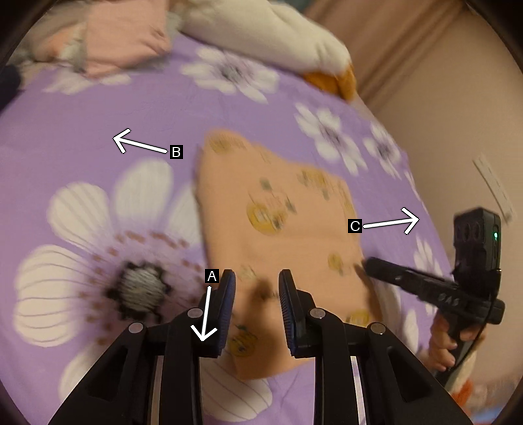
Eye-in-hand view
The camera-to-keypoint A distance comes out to 0.066 m.
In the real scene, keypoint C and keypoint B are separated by 0.631 m, point to point.
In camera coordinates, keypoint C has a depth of 0.423 m.
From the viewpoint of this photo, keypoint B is 0.157 m away.
